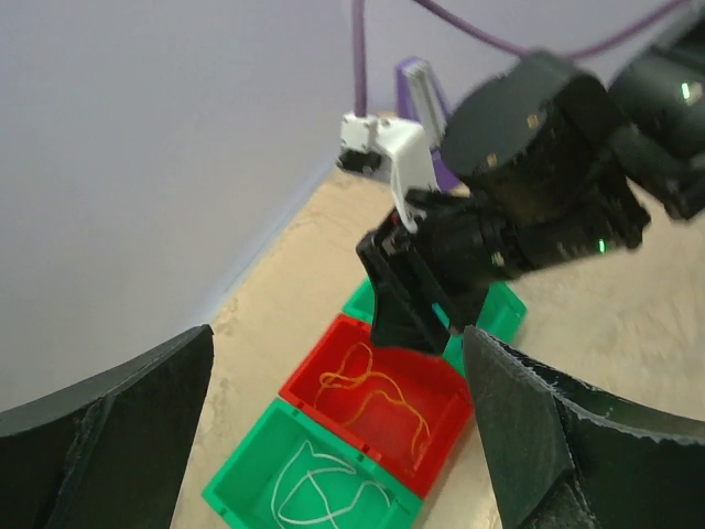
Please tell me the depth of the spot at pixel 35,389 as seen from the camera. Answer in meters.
0.538 m.
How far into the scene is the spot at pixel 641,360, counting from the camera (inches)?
17.8 in.
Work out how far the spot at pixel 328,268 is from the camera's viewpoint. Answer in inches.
27.0 in.
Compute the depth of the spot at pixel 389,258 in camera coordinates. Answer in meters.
0.279 m.
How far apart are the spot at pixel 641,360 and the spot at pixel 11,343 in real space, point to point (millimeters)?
719 mm.
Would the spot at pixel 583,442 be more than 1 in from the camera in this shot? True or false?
True.
